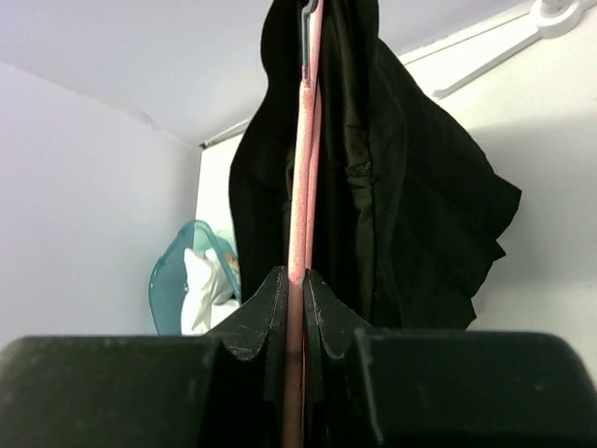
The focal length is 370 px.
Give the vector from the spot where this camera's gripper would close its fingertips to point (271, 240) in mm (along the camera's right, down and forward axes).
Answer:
(-10, -9, 50)

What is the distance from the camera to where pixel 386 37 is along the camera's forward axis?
63.7 centimetres

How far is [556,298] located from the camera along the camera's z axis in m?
0.437

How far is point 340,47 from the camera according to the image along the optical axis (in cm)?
18.2

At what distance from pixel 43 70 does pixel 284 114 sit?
0.799 m

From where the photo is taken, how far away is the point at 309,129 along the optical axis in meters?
0.165

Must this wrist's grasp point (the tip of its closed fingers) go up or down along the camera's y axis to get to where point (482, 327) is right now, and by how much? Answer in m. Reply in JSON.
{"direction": "down", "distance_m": 0.118}

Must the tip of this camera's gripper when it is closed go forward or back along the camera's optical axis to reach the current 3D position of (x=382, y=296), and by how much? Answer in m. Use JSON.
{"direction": "forward", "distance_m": 0.039}

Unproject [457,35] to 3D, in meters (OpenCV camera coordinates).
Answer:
(0.268, -0.313, 0.606)

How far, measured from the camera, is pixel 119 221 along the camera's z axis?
0.852 metres

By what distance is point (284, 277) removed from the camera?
0.128 meters

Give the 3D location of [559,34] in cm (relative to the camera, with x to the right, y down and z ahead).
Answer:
(36.2, -26.0, 50.0)

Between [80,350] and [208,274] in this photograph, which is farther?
[208,274]

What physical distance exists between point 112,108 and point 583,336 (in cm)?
98.7

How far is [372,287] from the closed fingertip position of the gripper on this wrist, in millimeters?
57

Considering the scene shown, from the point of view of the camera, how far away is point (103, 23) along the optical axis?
0.627 metres

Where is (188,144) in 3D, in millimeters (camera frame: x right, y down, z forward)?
(-307, -224, 1047)

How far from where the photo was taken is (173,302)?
34.43 inches

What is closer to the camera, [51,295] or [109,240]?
[51,295]

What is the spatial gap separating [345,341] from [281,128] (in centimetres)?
14.4

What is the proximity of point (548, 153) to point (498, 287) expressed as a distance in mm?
188

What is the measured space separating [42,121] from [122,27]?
0.286 m

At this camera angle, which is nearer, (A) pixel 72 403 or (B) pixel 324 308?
(A) pixel 72 403

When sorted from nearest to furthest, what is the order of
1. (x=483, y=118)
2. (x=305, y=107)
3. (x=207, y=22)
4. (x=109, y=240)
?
1. (x=305, y=107)
2. (x=483, y=118)
3. (x=207, y=22)
4. (x=109, y=240)

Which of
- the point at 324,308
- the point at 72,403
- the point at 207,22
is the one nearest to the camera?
the point at 72,403

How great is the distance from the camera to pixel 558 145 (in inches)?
18.63

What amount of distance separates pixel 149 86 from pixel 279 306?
834 millimetres
